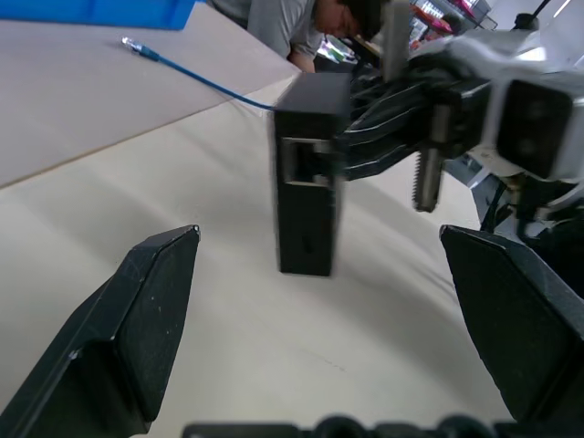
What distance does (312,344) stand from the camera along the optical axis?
218 mm

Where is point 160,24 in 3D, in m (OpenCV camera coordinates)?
(-0.169, -0.253, 0.453)

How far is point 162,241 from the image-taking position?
81 mm

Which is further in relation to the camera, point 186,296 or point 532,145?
point 532,145

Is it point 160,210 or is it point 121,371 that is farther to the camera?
point 160,210

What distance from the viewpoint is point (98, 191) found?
222mm

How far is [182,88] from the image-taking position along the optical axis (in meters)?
0.38

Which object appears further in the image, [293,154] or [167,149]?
[167,149]

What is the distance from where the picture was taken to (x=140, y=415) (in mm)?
68

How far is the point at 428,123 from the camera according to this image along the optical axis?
0.586 feet

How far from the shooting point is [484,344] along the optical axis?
0.266 ft

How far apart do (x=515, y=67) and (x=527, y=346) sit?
0.498ft

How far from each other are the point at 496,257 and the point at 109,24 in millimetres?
451

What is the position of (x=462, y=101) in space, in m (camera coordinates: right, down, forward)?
(0.076, -0.054, 0.160)

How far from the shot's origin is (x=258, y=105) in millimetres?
438

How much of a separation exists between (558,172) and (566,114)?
0.088ft

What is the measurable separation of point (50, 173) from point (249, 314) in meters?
0.15

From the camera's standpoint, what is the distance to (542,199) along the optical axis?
0.29 metres

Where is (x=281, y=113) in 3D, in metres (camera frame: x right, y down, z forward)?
(-0.003, -0.031, 0.101)

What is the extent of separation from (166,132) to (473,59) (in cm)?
23.6

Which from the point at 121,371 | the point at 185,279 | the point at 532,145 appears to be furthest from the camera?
the point at 532,145

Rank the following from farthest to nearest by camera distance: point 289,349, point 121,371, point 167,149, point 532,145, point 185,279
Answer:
point 167,149
point 289,349
point 532,145
point 185,279
point 121,371
